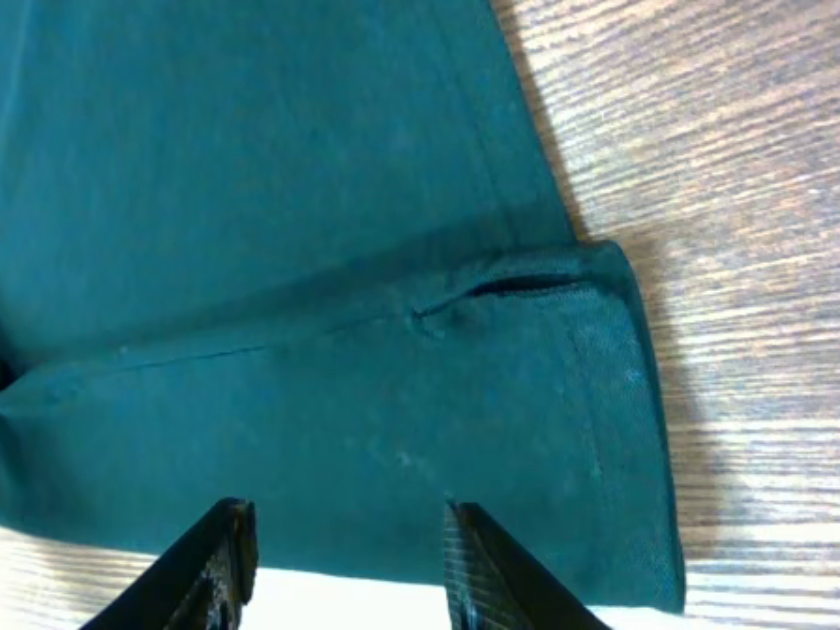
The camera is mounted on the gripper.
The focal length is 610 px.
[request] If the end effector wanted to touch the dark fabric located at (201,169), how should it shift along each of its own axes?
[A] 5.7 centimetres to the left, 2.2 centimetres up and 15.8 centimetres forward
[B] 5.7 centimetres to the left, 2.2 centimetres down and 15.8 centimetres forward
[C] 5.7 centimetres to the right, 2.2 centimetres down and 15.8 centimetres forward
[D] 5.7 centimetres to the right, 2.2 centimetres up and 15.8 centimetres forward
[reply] [A] 5.7 centimetres to the left, 2.2 centimetres up and 15.8 centimetres forward
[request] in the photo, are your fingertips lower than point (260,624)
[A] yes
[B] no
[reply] [B] no
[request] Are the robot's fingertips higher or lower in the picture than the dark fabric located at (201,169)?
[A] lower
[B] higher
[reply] [A] lower
